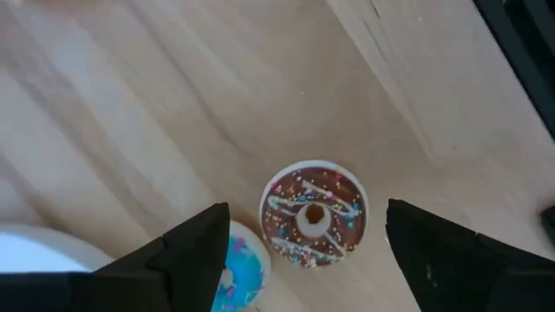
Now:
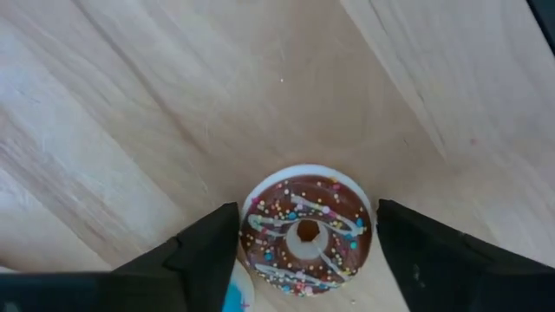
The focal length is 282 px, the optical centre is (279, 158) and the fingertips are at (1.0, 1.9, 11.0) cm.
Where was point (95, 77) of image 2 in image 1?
[158, 86]
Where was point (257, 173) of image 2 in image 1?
[276, 165]
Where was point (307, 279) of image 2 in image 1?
[312, 252]
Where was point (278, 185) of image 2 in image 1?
[293, 173]
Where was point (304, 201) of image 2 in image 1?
[313, 187]
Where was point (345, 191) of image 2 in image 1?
[345, 181]
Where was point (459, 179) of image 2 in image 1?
[442, 178]
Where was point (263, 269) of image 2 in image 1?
[277, 241]
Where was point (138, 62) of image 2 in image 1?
[191, 76]
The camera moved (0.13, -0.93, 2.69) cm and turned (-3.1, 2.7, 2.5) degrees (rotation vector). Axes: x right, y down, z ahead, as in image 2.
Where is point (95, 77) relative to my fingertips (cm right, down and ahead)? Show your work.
In image 1: (158, 86)
Lens distortion: small
With the camera's turn undone = (158, 86) rotated by (3.1, -2.7, -2.5) degrees = (136, 74)
Disparity in x = 136 - 95 = 41 px
Pixels from centre = 136 - 279 = -143 px
Depth = (focal length · move right - pixels from centre · move ahead) / disparity = (282 · 0.13 - (-143) · 2.69) / 41 = (36.66 - (-384.67)) / 41 = 421.33 / 41 = 10.3 cm
Right of the camera = (x - centre x) · depth / focal length = (95 - 279) · 10.3 / 282 = -6.7 cm
Down from the camera = (y - centre y) · depth / focal length = (77 - 158) · 10.3 / 282 = -3.0 cm
From the fingertips = (right, down, depth) - fingertips = (-6.7, -3.0, 10.3) - (1.0, 1.9, 11.0) = (-7.7, -4.9, -0.7) cm
Between the fingers? no
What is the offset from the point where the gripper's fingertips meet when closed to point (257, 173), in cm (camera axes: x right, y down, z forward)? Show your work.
In image 1: (276, 165)
Lens distortion: small
With the camera's turn undone = (276, 165) rotated by (3.1, -2.7, -2.5) degrees = (263, 150)
Disparity in y = 150 - 173 = -23 px
Pixels from centre = 150 - 158 = -8 px
Depth = (focal length · move down - pixels from centre · move ahead) / disparity = (282 · (-0.93) - (-8) · 2.69) / (-23) = (-262.26 - (-21.52)) / (-23) = -240.74 / (-23) = 10.5 cm
Right of the camera = (x - centre x) · depth / focal length = (257 - 279) · 10.5 / 282 = -0.8 cm
Down from the camera = (y - centre y) · depth / focal length = (173 - 158) · 10.5 / 282 = 0.6 cm
From the fingertips = (right, down, depth) - fingertips = (-0.8, 0.6, 10.5) - (1.0, 1.9, 11.0) = (-1.8, -1.3, -0.5) cm
Between the fingers? maybe
